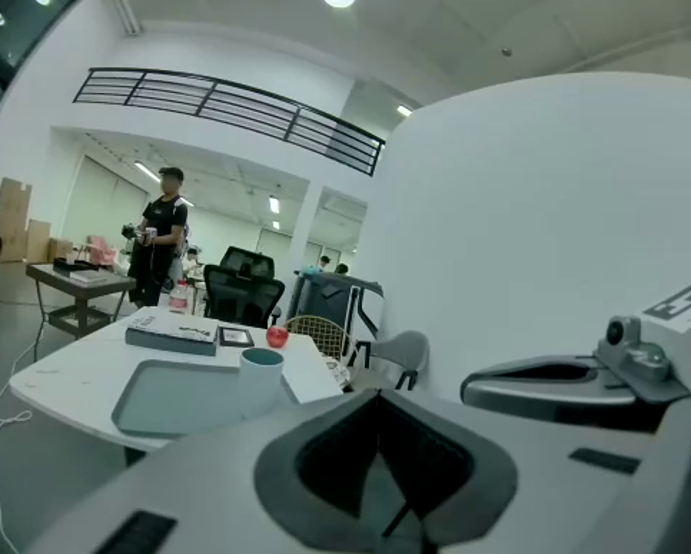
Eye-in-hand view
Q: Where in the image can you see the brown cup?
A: I can't find the brown cup in this picture.
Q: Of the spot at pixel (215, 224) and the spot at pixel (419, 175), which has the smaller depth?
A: The closer one is the spot at pixel (419, 175).
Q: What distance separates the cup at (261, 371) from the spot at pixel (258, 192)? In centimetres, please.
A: Close to 489 centimetres.
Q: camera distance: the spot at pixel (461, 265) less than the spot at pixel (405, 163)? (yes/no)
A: Yes.
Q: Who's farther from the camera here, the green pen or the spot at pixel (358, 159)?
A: I can't tell, because I don't see any green pen.
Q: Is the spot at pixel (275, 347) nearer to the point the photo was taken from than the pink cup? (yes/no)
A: I'd need a view that shows the pink cup, and this one doesn't.
